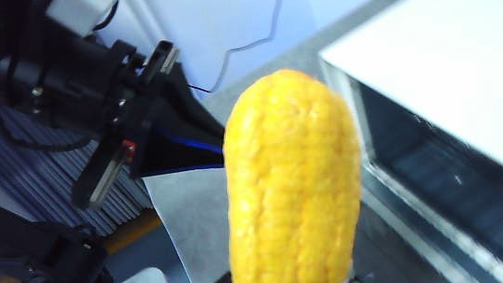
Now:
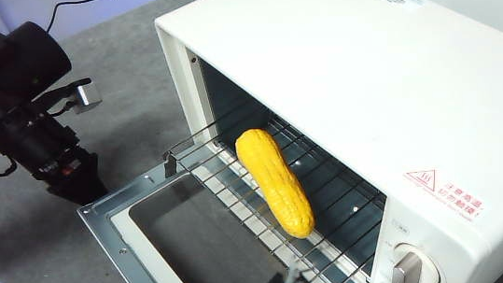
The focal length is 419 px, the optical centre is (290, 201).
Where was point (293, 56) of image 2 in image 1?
[458, 74]
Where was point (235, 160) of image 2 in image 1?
[393, 179]
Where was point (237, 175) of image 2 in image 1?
[397, 195]
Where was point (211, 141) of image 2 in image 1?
[368, 162]
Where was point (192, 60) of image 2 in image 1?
[353, 87]
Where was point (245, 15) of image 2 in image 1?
[405, 40]
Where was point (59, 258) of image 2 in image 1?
hidden
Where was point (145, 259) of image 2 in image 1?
hidden
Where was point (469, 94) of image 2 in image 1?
out of view
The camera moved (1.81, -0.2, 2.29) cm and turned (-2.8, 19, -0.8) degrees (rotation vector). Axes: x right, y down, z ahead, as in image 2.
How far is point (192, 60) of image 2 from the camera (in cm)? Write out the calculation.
In image 1: (353, 87)
Lens distortion: small
Corrected for the turn = (353, 87) rotated by (2.8, -19, 0.8) degrees = (214, 64)
Disparity in x = 214 - 192 = 22 px
Pixels from centre = 214 - 290 = -76 px
Depth = (focal length * move right - pixels from centre * move ahead) / disparity = (419 * 1.81 - (-76) * 2.29) / 22 = (758.39 - (-174.04)) / 22 = 932.43 / 22 = 42.4 cm
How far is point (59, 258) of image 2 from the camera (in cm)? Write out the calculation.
In image 1: hidden, so can't triangulate
Estimated depth: about 48.6 cm
